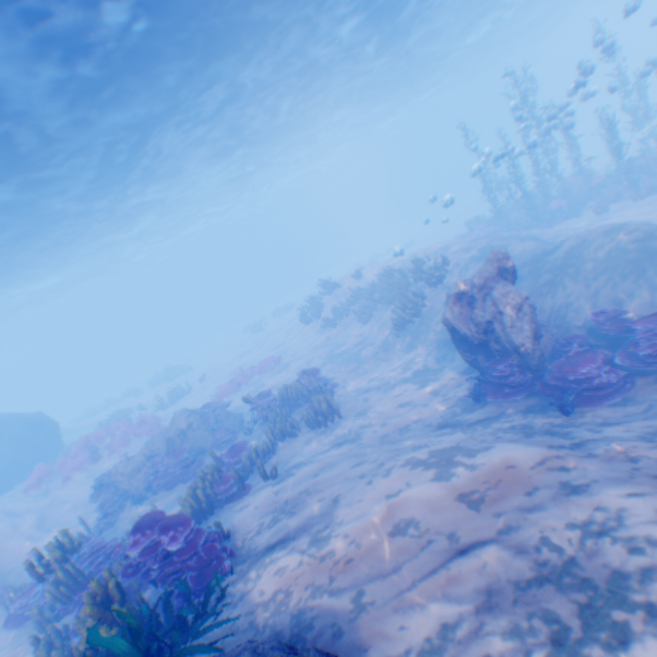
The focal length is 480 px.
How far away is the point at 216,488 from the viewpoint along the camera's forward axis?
36.9 feet

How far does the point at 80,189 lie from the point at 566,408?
78.1 ft

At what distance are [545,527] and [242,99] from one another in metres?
24.6

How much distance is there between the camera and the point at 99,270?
50576mm

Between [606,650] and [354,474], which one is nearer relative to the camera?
[606,650]

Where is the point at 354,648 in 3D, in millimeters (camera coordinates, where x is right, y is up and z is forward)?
(235, -3047, 4430)

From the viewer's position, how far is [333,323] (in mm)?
25398

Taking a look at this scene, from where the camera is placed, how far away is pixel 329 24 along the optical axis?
21.7m

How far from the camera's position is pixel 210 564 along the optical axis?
735 cm

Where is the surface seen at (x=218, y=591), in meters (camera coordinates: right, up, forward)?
(-1.63, -3.87, 6.68)

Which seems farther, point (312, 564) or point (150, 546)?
point (150, 546)

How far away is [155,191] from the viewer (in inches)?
1255

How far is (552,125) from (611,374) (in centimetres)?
1653

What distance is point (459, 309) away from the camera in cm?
1155

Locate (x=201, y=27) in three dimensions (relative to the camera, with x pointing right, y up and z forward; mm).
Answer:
(-4209, 9736, 15874)

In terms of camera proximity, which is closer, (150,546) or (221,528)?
(150,546)

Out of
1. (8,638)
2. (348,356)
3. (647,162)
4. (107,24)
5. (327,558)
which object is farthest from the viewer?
(647,162)

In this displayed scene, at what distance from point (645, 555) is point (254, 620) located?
13.6 feet

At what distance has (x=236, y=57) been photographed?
767 inches

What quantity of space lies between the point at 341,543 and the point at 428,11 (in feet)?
97.2

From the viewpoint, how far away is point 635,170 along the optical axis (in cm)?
2456

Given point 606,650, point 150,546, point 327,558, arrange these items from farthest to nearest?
1. point 150,546
2. point 327,558
3. point 606,650

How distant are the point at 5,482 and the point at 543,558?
94.5 feet
